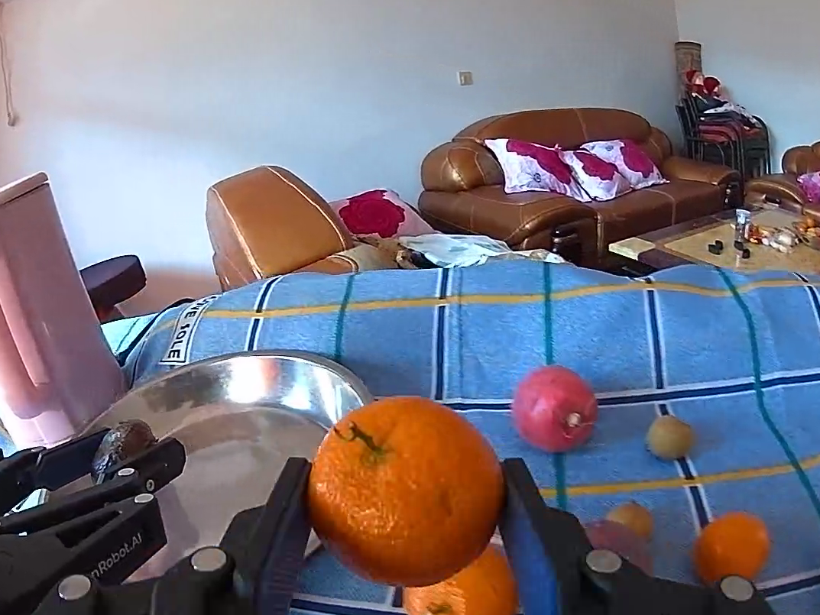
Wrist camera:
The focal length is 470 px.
Would you say the tall pink jug or the blue checked cloth is farther from the camera?
Answer: The tall pink jug.
Tell me the width of the orange near 403,486 in the real world. No need to be exact.
Answer: Approx. 0.04 m.
Report the depth value at the orange near 403,486. No need to be exact.
Answer: Approx. 0.09 m.
How far back from the lens is the steel bowl? No need to be exact.
Answer: Approx. 0.34 m.
Estimate the distance from the camera to the red pomegranate near 555,403. No need to be exact.
Answer: Approx. 0.25 m.
